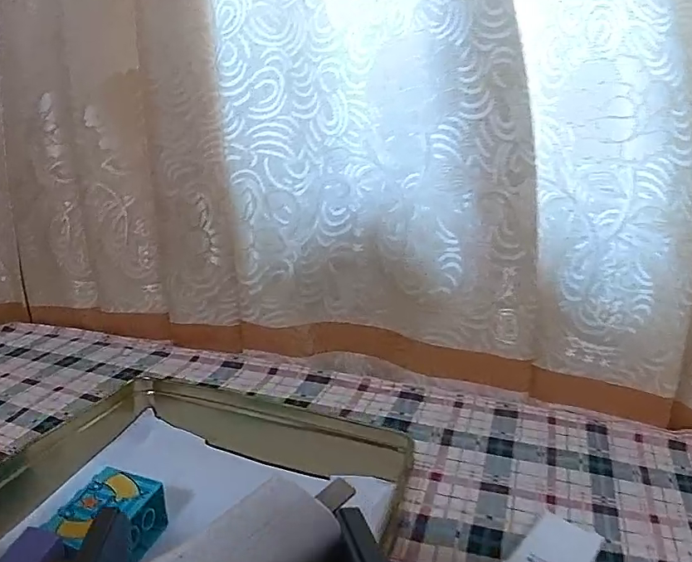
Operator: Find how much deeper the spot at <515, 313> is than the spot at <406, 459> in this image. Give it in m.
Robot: About 0.162 m.
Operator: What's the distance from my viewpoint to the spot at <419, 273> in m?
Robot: About 0.446 m.
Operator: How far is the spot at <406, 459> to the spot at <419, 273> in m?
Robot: About 0.213 m.
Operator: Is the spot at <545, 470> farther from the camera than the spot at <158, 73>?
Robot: No.
